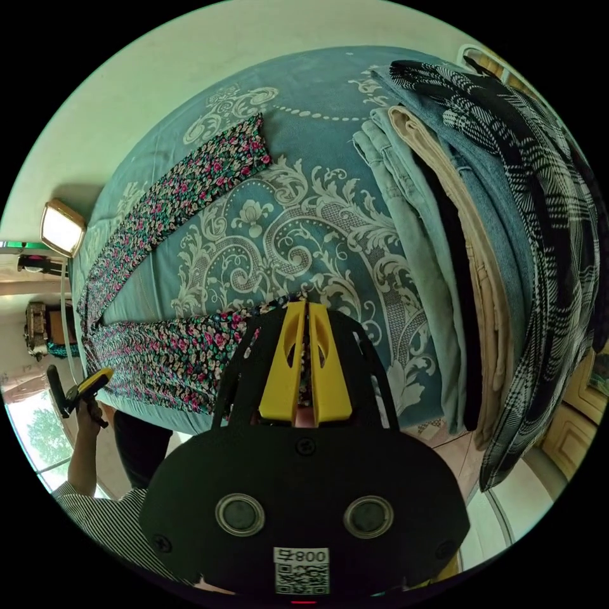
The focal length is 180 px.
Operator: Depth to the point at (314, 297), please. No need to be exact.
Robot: 25 centimeters
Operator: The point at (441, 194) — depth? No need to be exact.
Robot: 14 centimeters
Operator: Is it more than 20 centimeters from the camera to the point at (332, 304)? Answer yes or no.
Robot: Yes
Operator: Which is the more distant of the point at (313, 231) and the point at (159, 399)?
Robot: The point at (159, 399)
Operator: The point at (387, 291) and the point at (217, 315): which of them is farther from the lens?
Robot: The point at (217, 315)
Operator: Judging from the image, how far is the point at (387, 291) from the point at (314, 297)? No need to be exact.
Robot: 10 centimeters
